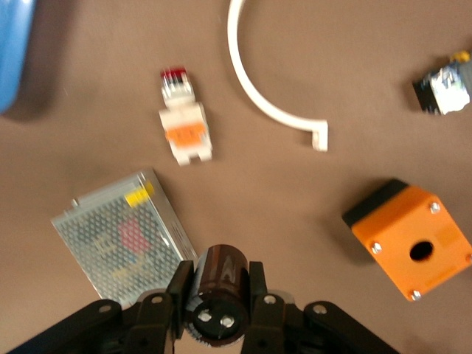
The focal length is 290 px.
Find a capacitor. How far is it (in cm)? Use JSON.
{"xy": [217, 309], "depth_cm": 12.3}
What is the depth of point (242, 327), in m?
0.13
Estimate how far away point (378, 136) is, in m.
0.28
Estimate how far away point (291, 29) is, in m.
0.25
